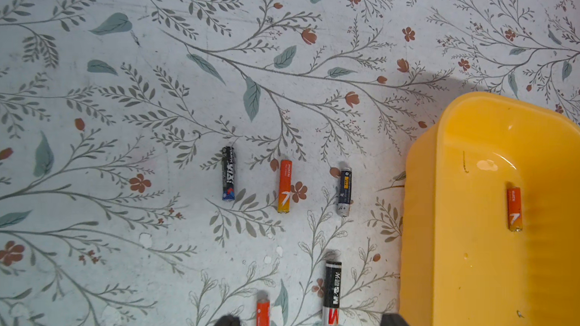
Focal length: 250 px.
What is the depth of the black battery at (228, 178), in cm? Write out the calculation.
Actual span ≈ 4.3 cm
Edges: (228, 146), (228, 200)
Span in pixels = 200 - 146 = 54 px
Depth = focal length * actual span / span in pixels = 250 * 4.3 / 54 = 19.9 cm
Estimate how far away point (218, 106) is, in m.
0.22
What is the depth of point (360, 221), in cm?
23.2
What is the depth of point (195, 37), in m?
0.23
